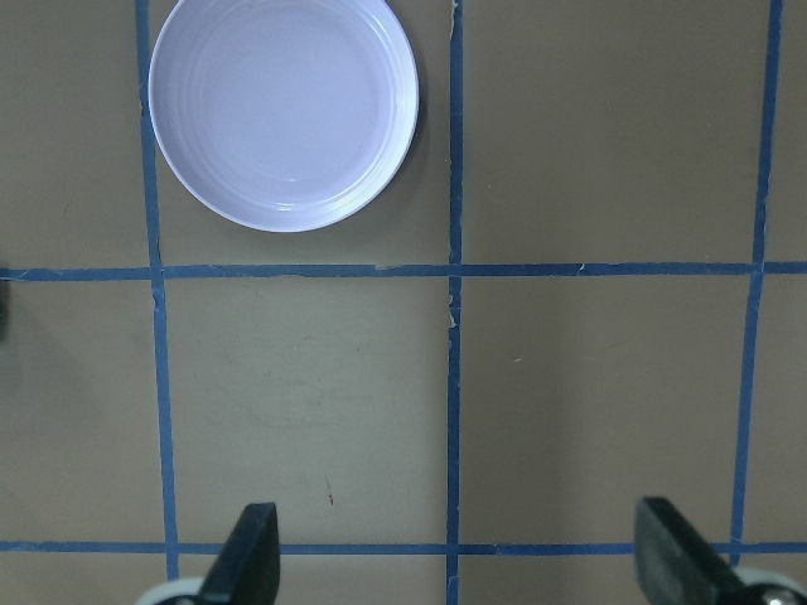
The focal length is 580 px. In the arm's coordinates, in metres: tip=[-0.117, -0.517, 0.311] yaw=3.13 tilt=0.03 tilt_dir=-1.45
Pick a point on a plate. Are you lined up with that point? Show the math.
Plate: pixel (284, 100)
Spot straight below the gripper: (427, 343)
Error right in the image ≈ -0.107 m
Error up in the image ≈ 0.195 m
Image right, in the arm's axes = (cos(yaw), sin(yaw)) = (cos(3.13), sin(3.13)) = (-1.000, 0.012)
Image up, in the arm's axes = (-sin(yaw), cos(yaw)) = (-0.012, -1.000)
Move = error right × image right + error up × image up = -0.107 × (-1.000, 0.012) + 0.195 × (-0.012, -1.000) = (0.105, -0.196) m
Goal = tip + move = (-0.117, -0.517) + (0.105, -0.196) = (-0.012, -0.713) m
Length of the move = √(0.105² + (-0.196)²) = 0.222 m
Lined up (within 0.02 m)? 0.222 ≥ 0.02, so no
